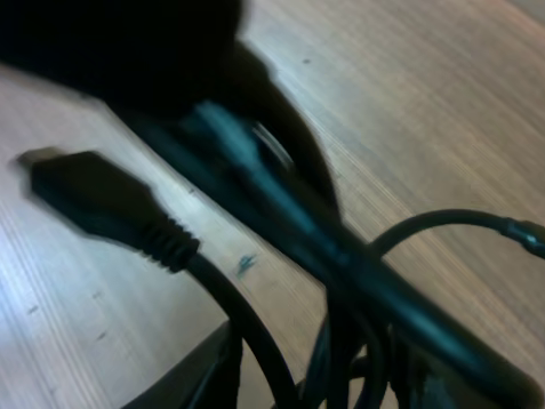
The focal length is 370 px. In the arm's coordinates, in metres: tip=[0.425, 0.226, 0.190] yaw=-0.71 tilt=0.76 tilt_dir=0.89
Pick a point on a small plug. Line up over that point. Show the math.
Small plug: at (112, 214)
Spot straight below the gripper: (327, 333)
Error right in the picture ~ -0.048 m
Error up in the picture ~ 0.027 m
Picture right, in the arm's axes = (cos(yaw), sin(yaw)) = (cos(-0.71), sin(-0.71)) = (0.758, -0.652)
Picture up, in the arm's axes = (-sin(yaw), cos(yaw)) = (0.652, 0.758)
Move = error right * picture right + error up * picture up = -0.048 * (0.758, -0.652) + 0.027 * (0.652, 0.758) = (-0.019, 0.052) m
New position = tip + move = (0.425, 0.226) + (-0.019, 0.052) = (0.406, 0.278) m
Distance to move = sqrt((-0.019)**2 + 0.052**2) = 0.055 m
Lined up before moving (within 0.02 m)? 0.055 >= 0.02, so no
